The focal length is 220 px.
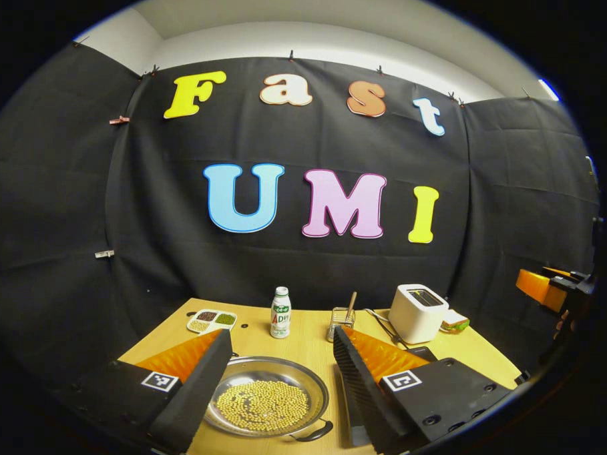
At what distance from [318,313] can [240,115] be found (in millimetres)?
1034

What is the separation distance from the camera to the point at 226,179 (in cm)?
83.5

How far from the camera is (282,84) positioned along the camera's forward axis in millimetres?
825

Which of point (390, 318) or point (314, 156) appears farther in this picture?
point (314, 156)

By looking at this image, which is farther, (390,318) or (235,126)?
(235,126)

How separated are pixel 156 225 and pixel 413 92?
1.556m

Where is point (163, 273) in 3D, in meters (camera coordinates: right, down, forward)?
(-0.636, 0.241, 0.803)

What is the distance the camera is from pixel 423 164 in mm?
892

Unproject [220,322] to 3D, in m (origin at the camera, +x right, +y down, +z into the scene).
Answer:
(-0.279, 0.376, 0.632)

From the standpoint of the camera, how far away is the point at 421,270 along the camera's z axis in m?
0.945

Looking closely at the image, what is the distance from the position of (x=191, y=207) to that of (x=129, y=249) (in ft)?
1.381

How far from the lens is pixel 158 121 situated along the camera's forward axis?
0.765 meters

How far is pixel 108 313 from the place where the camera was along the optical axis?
0.639 metres

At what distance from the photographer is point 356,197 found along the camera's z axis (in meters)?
0.888

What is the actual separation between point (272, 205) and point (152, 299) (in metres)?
0.785

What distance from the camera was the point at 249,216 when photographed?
33.67 inches

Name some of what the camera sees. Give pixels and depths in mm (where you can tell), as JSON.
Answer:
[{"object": "divided dish", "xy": [212, 319], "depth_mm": 637}, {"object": "stick", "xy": [352, 301], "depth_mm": 671}, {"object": "small bottle", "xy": [280, 311], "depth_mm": 590}, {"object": "pot", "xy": [270, 405]}]
